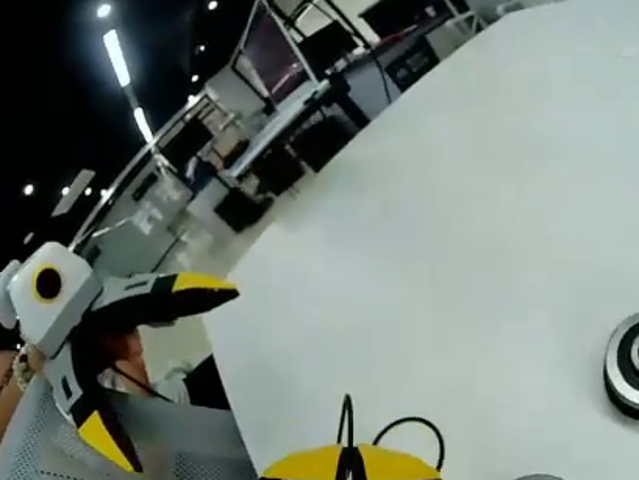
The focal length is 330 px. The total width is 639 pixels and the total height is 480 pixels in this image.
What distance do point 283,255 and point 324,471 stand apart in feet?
1.156

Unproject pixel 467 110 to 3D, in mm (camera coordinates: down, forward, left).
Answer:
(-172, 370, -183)

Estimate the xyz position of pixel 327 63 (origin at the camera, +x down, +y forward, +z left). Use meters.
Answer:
(-1.474, 2.467, -0.033)

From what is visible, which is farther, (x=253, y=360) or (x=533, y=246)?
(x=253, y=360)

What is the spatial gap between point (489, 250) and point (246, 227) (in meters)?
3.785

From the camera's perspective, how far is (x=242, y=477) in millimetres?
211

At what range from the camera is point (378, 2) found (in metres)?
2.699

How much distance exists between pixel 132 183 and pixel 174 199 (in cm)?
82.6

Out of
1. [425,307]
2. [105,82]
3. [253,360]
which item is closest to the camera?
[425,307]

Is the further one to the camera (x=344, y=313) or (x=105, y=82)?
(x=105, y=82)

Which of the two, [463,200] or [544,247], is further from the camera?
[463,200]

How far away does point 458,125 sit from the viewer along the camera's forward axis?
354mm

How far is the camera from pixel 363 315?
23.5 cm

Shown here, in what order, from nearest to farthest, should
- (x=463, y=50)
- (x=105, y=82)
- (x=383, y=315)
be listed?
(x=383, y=315) < (x=463, y=50) < (x=105, y=82)

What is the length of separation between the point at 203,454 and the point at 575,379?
26.1 centimetres

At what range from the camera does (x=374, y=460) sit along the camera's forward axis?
80 mm

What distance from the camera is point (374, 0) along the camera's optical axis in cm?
305.3

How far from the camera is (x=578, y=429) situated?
3.35 inches

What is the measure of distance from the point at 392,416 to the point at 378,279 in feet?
0.378

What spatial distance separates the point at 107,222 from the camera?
4.775 meters

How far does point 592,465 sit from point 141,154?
5885 mm

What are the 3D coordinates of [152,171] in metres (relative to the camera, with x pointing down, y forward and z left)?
(-1.210, 4.951, 2.791)

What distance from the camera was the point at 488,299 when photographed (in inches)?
6.59
